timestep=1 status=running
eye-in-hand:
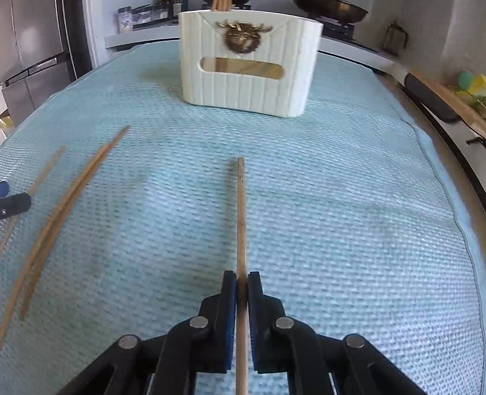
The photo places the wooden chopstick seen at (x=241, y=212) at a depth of 0.155 m.
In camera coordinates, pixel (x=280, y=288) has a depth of 0.132 m.
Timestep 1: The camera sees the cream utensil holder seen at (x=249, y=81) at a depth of 0.240 m.
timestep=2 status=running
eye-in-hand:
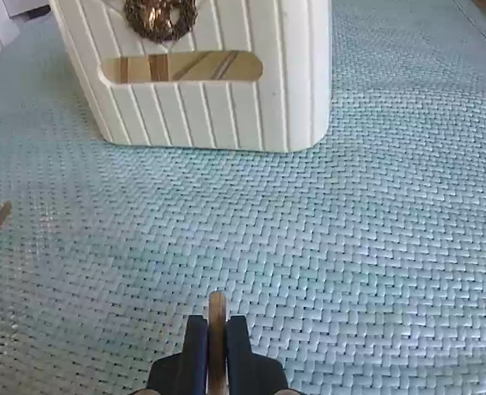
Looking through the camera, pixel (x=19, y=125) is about 0.301 m away.
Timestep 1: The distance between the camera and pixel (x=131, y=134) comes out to 0.232 m.
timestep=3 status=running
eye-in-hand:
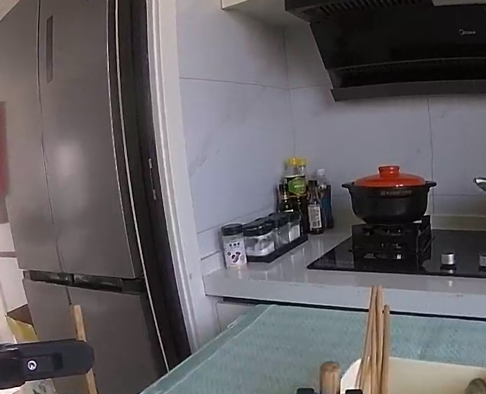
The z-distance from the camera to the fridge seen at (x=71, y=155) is 1.228 m.
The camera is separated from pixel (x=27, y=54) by 1.347 m.
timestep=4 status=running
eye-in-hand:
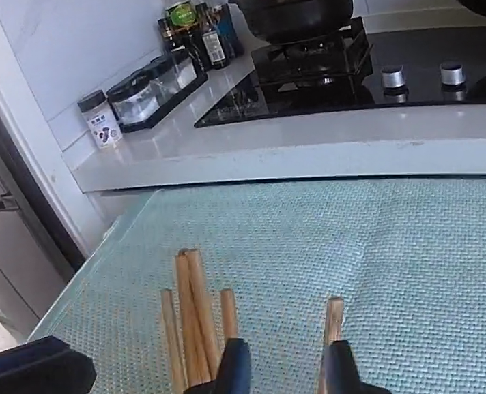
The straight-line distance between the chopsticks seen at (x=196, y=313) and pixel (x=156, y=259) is 0.359 m.
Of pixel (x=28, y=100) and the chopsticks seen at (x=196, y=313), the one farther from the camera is pixel (x=28, y=100).
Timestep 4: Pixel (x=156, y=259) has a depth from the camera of 0.536 m.
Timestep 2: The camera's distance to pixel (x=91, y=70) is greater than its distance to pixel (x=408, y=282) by 0.048 m.
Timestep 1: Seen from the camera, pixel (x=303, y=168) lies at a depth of 0.208 m.
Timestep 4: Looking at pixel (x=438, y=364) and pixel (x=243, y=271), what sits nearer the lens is pixel (x=438, y=364).
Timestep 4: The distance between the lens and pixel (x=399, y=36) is 0.823 m.
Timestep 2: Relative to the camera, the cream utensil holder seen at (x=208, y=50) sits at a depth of 0.179 m.
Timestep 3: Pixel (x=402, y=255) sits 0.993 m from the camera.
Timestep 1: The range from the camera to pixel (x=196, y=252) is 0.145 m.
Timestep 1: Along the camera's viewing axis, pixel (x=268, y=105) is 0.259 m out.
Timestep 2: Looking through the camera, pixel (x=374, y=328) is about 0.142 m away.
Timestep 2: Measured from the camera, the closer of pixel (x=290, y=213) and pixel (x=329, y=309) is pixel (x=329, y=309).
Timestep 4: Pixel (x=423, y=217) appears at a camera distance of 0.430 m.
